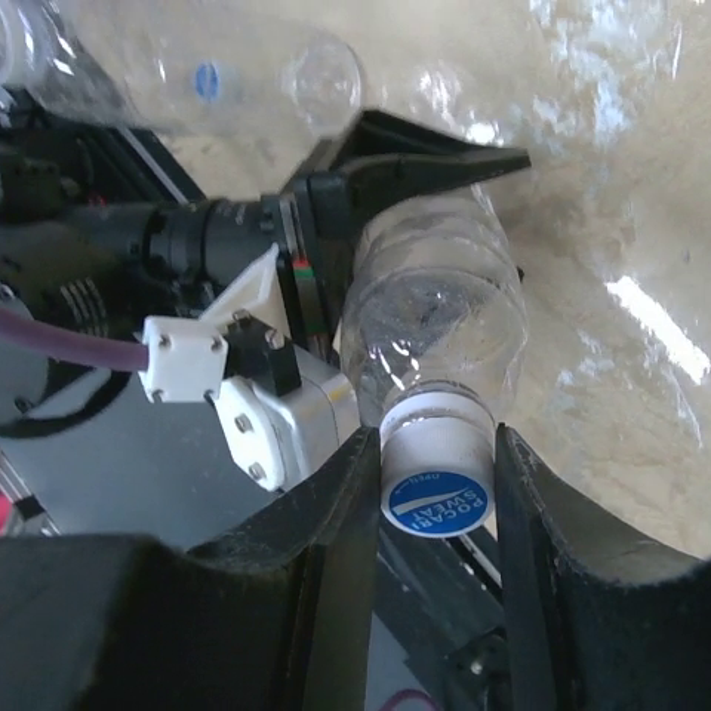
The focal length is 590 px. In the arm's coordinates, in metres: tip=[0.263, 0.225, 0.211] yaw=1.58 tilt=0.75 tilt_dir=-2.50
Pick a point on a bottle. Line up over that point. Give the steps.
Bottle: at (434, 336)
Where the gripper would land: (495, 393)
Gap right in the image ≈ -0.015 m
Gap up in the image ≈ 0.019 m
Image right, in the arm's axes = (cos(yaw), sin(yaw)) = (cos(1.58), sin(1.58)) = (-0.009, 1.000)
Image up, in the arm's axes = (-sin(yaw), cos(yaw)) = (-1.000, -0.009)
Move = gap right × image right + gap up × image up = -0.015 × (-0.009, 1.000) + 0.019 × (-1.000, -0.009) = (-0.019, -0.015) m
Target = tip + move = (0.263, 0.225) + (-0.019, -0.015) = (0.244, 0.210) m
Distance to move = √((-0.019)² + (-0.015)²) = 0.024 m
Lined up already (within 0.02 m)? 0.024 ≥ 0.02, so no
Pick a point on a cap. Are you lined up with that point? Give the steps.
Cap: at (437, 436)
Where the gripper would land: (495, 393)
Gap right in the image ≈ 0.007 m (measured in the arm's xy plane; from this camera angle, the point appears left of the landing spot)
Gap up in the image ≈ 0.006 m (measured in the arm's xy plane; from this camera angle, the point appears below the landing spot)
Image right, in the arm's axes = (cos(yaw), sin(yaw)) = (cos(1.58), sin(1.58)) = (-0.009, 1.000)
Image up, in the arm's axes = (-sin(yaw), cos(yaw)) = (-1.000, -0.009)
Move = gap right × image right + gap up × image up = 0.007 × (-0.009, 1.000) + 0.006 × (-1.000, -0.009) = (-0.006, 0.007) m
Target = tip + move = (0.263, 0.225) + (-0.006, 0.007) = (0.257, 0.232) m
Distance to move = √((-0.006)² + 0.007²) = 0.009 m
Lined up (within 0.02 m)? 0.009 < 0.02, so yes
